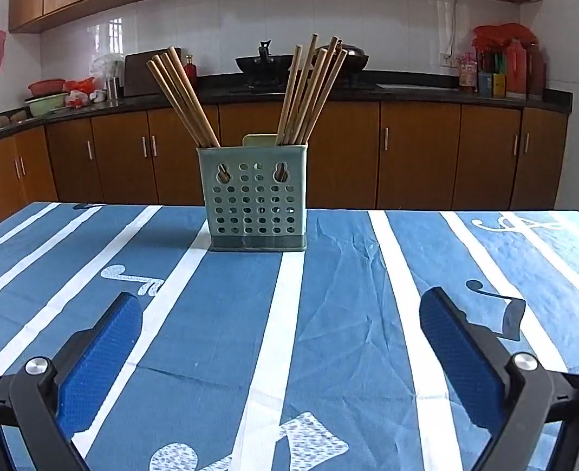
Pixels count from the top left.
The z-distance from the camera to point (178, 152) is 160 centimeters.
The z-distance from the camera to point (287, 437) is 21 centimeters.
The z-distance from the camera to point (492, 30) is 153 centimeters.
The z-distance from the camera to point (167, 110) is 150 centimeters.
The z-distance from the camera to point (76, 56) is 190 centimeters.
